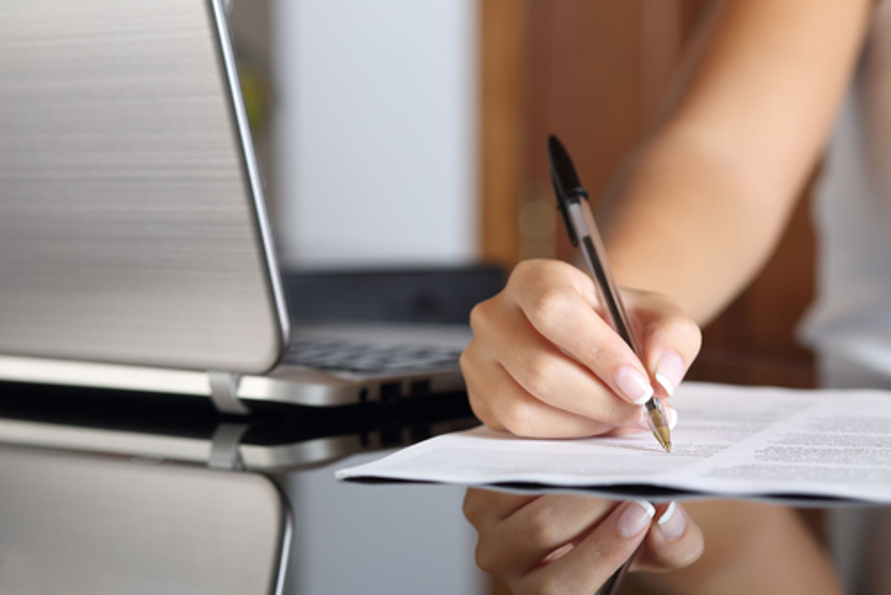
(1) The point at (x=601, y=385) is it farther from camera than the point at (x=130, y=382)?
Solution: No
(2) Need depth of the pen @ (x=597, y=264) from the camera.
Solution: Around 21.2 in
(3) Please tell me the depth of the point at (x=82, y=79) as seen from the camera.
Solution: Around 21.2 in
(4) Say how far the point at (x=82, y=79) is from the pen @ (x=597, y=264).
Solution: Around 8.0 in
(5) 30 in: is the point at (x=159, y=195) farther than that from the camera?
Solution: No
